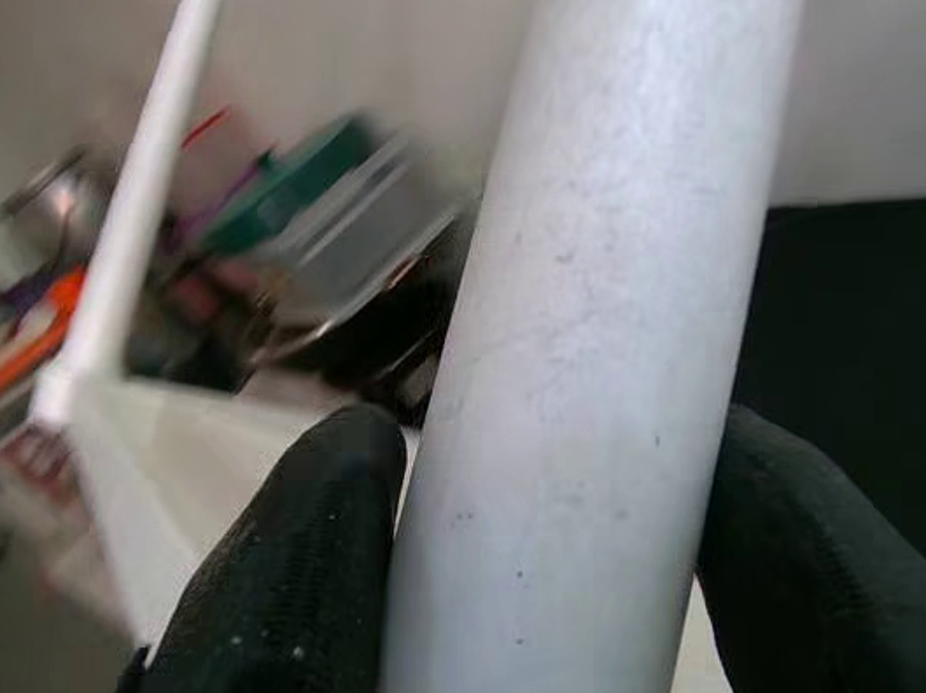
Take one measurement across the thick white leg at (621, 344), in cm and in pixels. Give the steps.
Actual size ≈ 3.3 cm
Edges: (454, 310), (735, 367)
Size in pixels = √((735 - 454)² + (367 - 310)²) = 287 px
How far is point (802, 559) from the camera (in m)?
0.07
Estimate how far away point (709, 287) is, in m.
0.08
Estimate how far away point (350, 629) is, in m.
0.07
